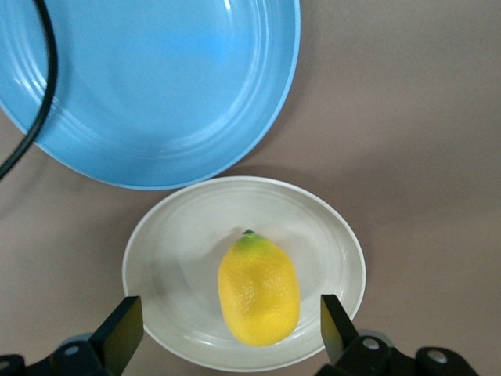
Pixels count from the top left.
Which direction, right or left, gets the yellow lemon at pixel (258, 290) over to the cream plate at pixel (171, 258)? left
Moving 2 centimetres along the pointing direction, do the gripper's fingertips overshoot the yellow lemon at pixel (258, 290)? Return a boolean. false
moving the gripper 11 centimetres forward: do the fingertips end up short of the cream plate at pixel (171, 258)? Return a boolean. false
